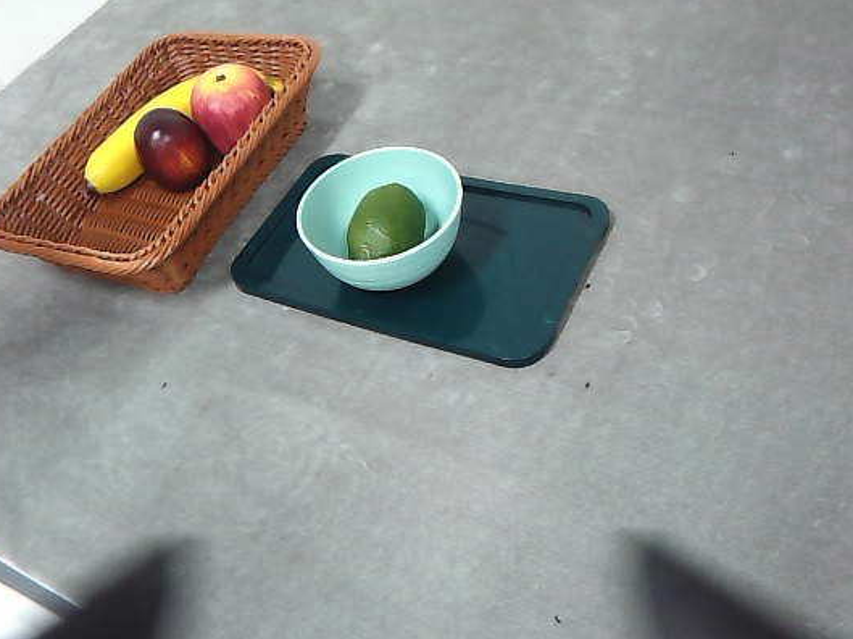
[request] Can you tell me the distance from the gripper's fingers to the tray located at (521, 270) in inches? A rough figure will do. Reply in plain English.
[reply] The gap between the jaw tips and the tray located at (521, 270) is about 17 in.
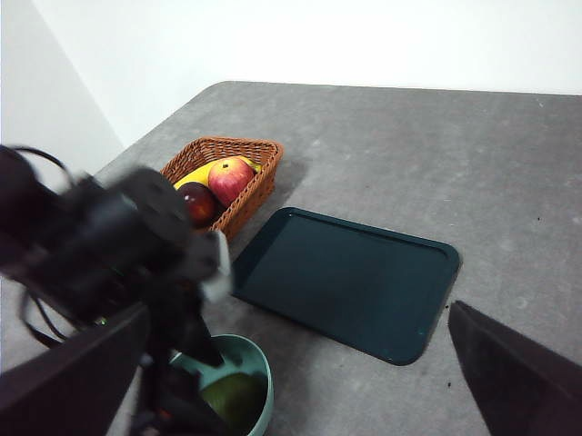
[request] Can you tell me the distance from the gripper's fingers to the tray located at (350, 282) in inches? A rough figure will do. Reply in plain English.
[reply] The gap between the jaw tips and the tray is about 15 in.
